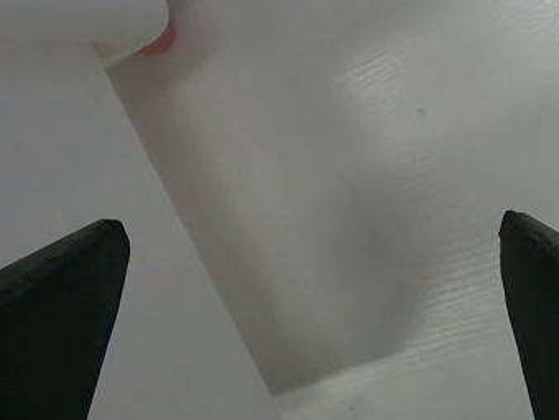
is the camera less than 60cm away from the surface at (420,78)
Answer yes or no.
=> yes
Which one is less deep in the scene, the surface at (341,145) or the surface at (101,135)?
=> the surface at (101,135)
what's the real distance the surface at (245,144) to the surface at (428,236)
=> 12.9cm
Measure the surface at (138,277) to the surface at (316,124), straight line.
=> 15.8cm
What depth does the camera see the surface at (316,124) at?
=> 40.0cm
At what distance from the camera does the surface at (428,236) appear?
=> 39.2cm
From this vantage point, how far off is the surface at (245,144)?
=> 42.0cm
